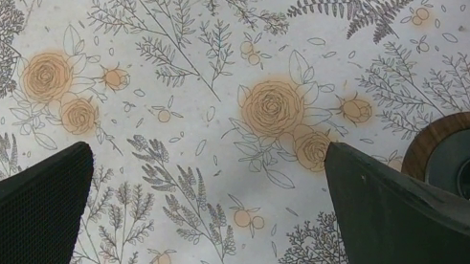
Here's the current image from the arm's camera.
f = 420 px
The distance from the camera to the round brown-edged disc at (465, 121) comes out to 26.5 centimeters.
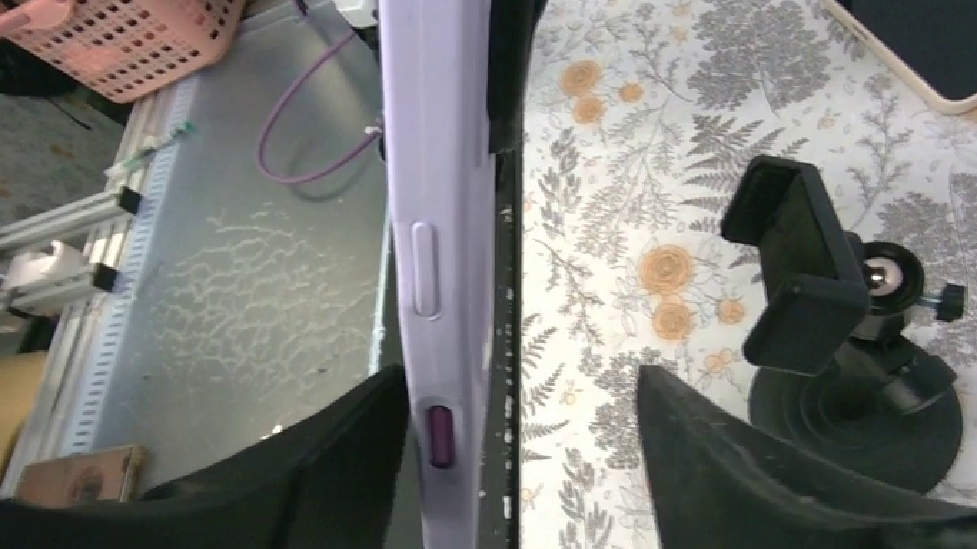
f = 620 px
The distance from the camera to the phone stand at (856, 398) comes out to 35.4 centimeters.
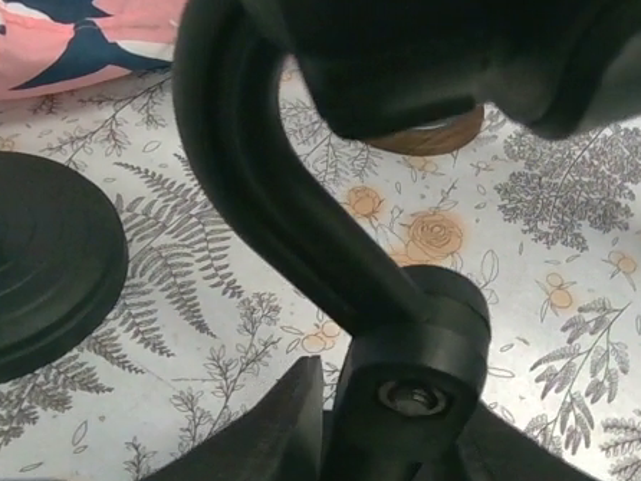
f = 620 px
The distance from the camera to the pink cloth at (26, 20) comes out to 28.9 centimeters.
